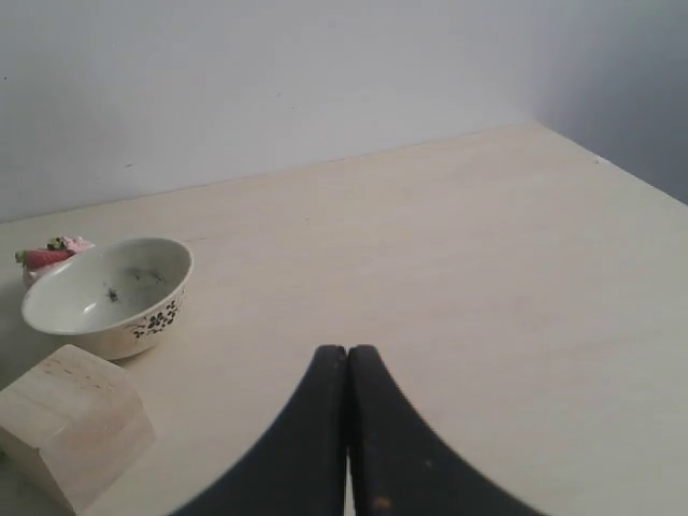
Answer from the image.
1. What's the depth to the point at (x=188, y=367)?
40.1 cm.
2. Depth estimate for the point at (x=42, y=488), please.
32.1 cm.
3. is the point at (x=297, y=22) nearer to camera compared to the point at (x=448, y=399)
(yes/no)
No.
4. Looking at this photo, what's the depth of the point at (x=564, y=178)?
59.3 cm.
